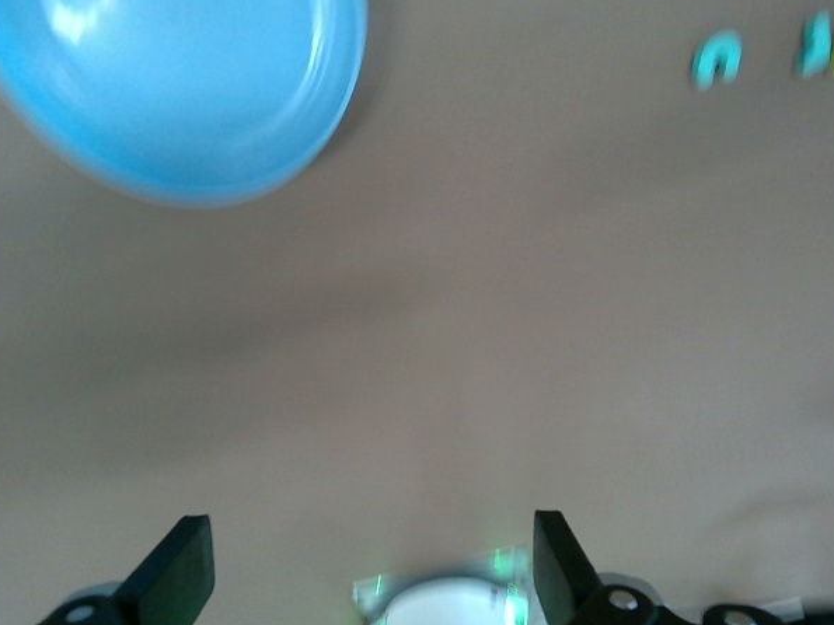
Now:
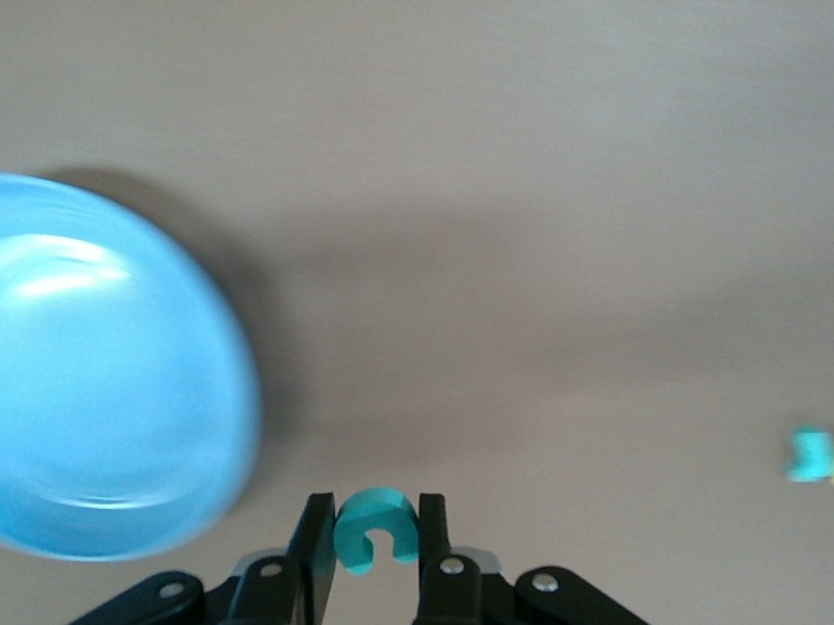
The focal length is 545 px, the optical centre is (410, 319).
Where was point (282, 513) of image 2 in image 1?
[374, 156]
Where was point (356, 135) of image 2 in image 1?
out of view
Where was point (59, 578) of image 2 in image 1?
[171, 249]
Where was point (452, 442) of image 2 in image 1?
[524, 65]
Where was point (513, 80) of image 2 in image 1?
out of view
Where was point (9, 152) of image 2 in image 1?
out of view
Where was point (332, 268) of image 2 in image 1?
out of view
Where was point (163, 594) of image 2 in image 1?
on the gripper
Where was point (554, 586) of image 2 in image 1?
on the gripper
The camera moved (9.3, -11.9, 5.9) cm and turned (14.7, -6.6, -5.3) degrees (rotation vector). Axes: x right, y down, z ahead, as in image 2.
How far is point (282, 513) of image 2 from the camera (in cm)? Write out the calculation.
Same point in image 1: (374, 156)
Lens distortion: small
With the camera's turn undone = (374, 156) rotated by (-14.7, 6.6, 5.3) degrees = (446, 301)
Disparity in y = 301 − 513 = -212 px
Pixels from centre = 301 − 319 = -18 px
Depth = (focal length × move down − pixels from centre × move ahead) ÷ disparity = (545 × (-11.9) − (-18) × 5.9) ÷ (-212) = (-6485.5 − (-106.2)) ÷ (-212) = -6379.3 ÷ (-212) = 30.1 cm
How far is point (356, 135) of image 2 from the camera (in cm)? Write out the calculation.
Same point in image 1: out of view, so can't triangulate
Depth ≈ 23.5 cm
